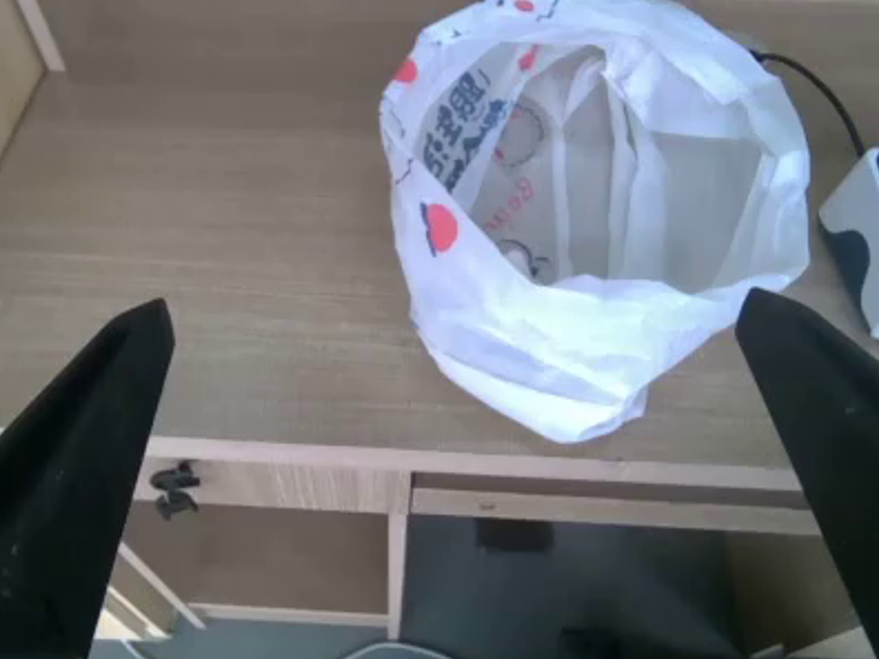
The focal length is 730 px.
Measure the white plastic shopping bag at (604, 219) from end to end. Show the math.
Physical size ≈ 26.5 cm
Edges: (435, 23), (708, 339)
Size in the image = √((708 - 435)² + (339 - 23)²) = 418 px
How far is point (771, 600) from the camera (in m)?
0.954
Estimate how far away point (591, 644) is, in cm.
100.2
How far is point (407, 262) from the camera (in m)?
0.417
